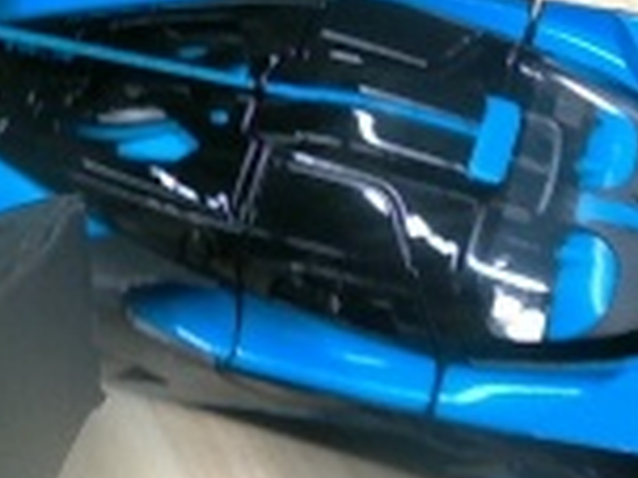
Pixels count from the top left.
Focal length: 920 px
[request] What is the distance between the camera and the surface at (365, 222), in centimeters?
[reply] 11.4 cm
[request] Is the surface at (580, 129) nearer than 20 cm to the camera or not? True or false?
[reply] true
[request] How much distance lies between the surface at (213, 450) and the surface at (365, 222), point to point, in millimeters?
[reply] 39 mm
